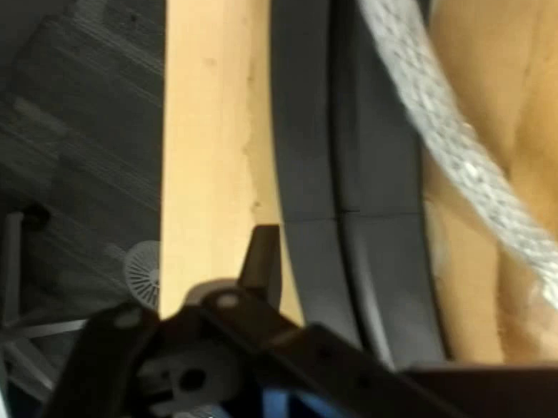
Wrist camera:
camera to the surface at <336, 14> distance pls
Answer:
It's about 0.211 meters away.
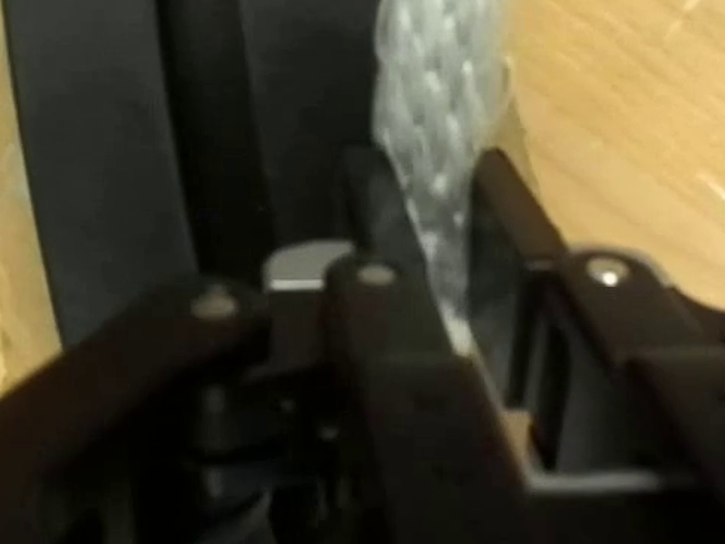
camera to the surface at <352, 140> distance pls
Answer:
It's about 0.172 meters away.
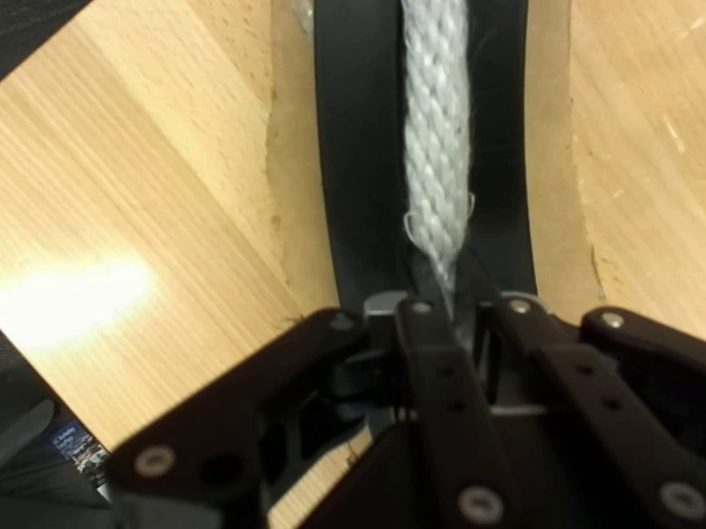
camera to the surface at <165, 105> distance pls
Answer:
It's about 0.232 meters away.
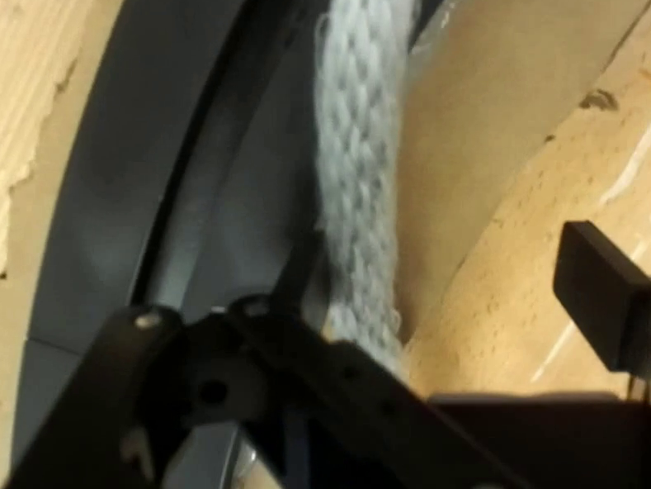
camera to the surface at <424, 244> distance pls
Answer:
It's about 0.171 meters away.
